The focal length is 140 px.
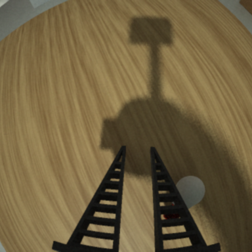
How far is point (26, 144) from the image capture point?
6.05 inches

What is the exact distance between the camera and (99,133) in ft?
0.498

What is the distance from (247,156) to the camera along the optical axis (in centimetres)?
13.6

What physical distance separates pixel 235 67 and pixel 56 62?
27.3 cm

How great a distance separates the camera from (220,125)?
14.6 cm

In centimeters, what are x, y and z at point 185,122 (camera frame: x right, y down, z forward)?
(6.7, -0.4, 14.9)

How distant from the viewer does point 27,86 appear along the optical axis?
6.69 inches

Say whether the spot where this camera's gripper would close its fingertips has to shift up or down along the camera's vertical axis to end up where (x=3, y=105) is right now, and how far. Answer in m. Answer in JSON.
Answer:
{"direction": "up", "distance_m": 0.054}

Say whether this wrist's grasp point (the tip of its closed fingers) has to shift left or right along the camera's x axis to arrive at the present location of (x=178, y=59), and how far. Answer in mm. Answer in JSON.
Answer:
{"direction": "right", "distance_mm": 59}

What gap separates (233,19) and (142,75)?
11.45 inches

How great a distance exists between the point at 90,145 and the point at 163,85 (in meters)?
0.110

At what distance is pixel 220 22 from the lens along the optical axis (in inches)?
7.19

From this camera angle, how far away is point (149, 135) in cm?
14.9

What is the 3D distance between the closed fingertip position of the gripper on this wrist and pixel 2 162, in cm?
20.4

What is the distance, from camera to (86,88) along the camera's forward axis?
163mm

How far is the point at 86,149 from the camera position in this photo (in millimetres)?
149

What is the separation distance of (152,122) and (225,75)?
135 mm

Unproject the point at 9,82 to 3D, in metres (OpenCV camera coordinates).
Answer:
(-0.201, -0.073, 0.175)

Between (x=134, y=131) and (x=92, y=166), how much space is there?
2.33 inches

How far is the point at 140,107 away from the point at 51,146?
114mm

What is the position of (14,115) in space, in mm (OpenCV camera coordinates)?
(-166, -15, 162)
